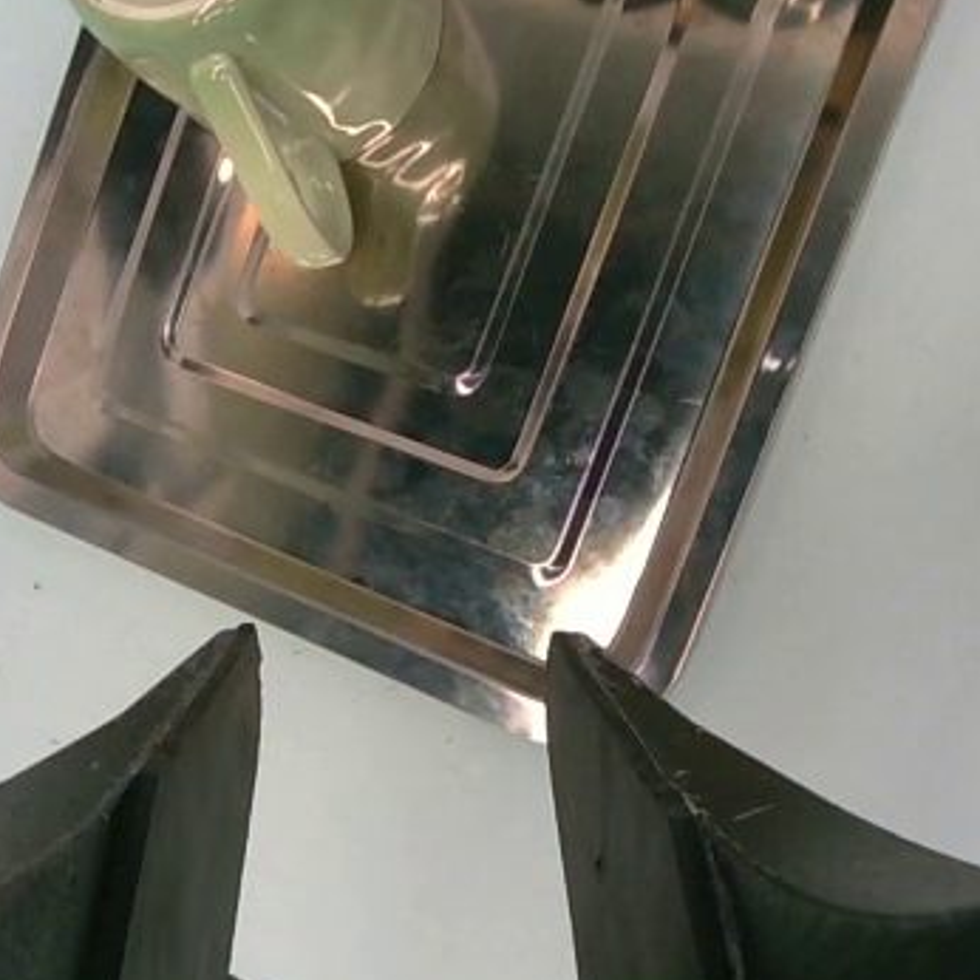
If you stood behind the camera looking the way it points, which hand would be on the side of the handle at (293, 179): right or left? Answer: Left
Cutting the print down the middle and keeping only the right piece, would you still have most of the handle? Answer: No
